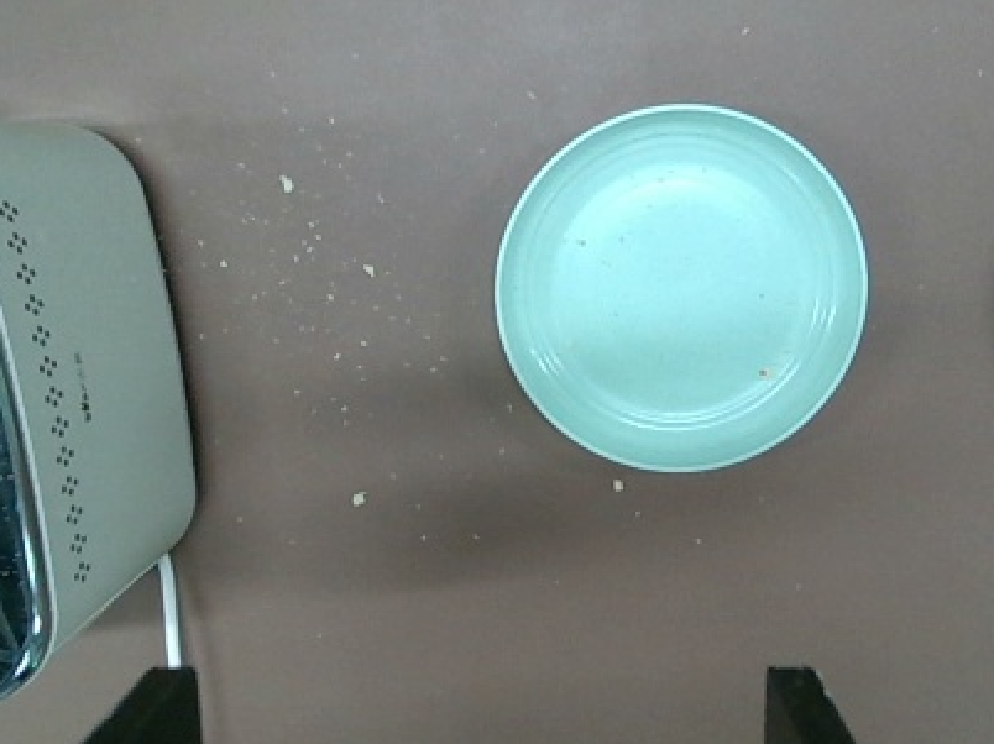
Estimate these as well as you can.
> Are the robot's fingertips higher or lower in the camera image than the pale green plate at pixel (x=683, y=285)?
lower
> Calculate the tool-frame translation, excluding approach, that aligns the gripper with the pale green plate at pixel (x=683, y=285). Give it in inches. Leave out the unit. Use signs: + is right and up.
[+3.4, +2.0]
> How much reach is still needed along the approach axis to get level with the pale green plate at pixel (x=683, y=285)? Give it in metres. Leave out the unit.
0.374
